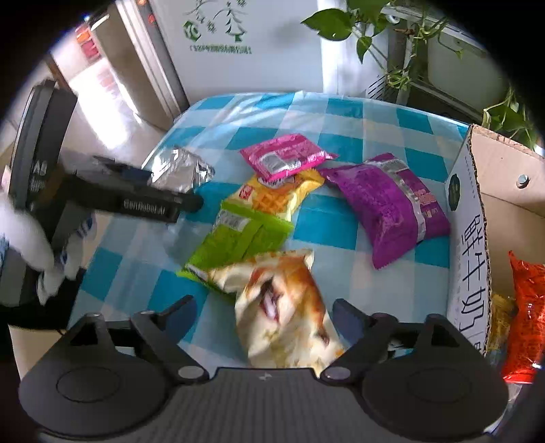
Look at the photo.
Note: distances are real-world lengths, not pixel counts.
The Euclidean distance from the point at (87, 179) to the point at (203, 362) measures six inches.
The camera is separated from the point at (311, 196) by ten inches.
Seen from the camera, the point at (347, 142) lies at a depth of twelve inches.
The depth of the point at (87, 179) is five inches.
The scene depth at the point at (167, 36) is twenty inches.
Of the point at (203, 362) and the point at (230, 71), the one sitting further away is the point at (230, 71).
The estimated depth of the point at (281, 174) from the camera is nine inches.
